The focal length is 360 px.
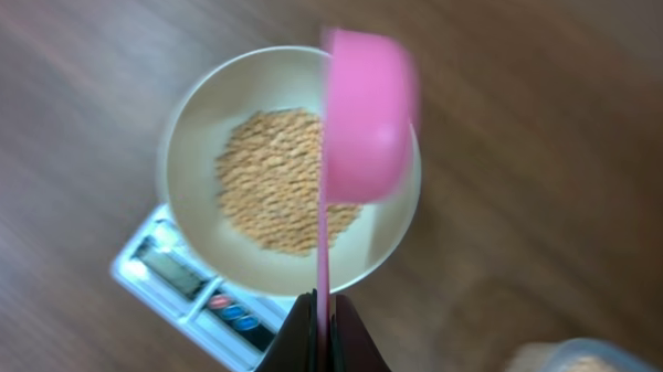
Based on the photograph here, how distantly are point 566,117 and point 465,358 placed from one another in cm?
26.3

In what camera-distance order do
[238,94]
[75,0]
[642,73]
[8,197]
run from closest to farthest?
[238,94], [8,197], [75,0], [642,73]

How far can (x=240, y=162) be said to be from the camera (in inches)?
11.03

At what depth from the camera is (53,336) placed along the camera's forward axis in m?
0.296

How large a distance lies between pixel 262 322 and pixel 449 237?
18.7 centimetres

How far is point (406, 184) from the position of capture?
0.824 feet

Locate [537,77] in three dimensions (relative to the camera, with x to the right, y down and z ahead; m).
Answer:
(0.217, -0.114, 0.377)

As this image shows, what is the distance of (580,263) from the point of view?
35.5 centimetres

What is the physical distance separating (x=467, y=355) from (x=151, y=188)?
326 millimetres

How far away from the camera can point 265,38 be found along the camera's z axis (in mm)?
349

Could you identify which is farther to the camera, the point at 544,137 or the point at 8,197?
the point at 544,137

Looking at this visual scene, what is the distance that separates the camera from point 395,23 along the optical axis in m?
0.367

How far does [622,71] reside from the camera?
38.9 centimetres

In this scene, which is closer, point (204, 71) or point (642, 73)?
point (204, 71)

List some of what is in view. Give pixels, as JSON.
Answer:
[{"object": "pink scoop", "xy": [368, 114]}]

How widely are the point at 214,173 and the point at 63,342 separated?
0.196 meters

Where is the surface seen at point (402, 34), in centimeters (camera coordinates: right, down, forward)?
(7.3, -15.6, 36.6)

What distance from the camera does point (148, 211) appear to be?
0.316 meters
